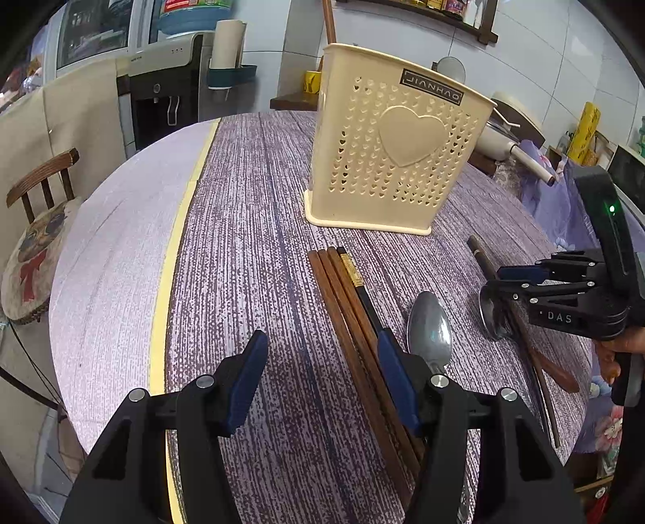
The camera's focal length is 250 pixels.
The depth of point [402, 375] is 77 mm.
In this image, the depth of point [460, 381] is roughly 136 mm.
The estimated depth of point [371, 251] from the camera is 205 mm.
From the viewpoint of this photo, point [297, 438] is 103 mm away.
